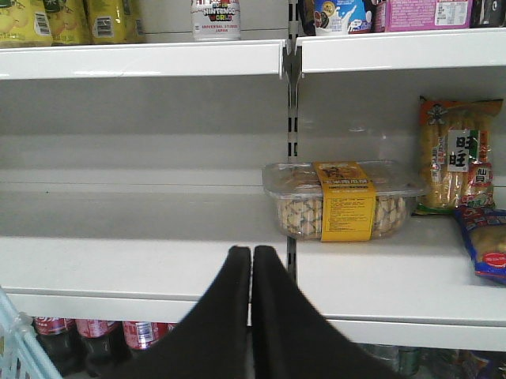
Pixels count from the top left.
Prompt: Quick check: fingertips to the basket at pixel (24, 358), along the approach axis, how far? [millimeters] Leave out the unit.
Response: 180

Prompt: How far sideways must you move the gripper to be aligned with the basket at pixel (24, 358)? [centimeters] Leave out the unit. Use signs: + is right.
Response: -21.1

